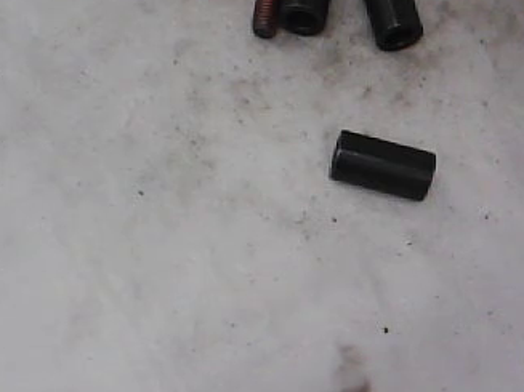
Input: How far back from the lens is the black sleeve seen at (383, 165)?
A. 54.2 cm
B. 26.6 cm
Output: B
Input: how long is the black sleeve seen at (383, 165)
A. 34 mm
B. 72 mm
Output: A
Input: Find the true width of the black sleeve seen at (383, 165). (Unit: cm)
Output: 1.7 cm
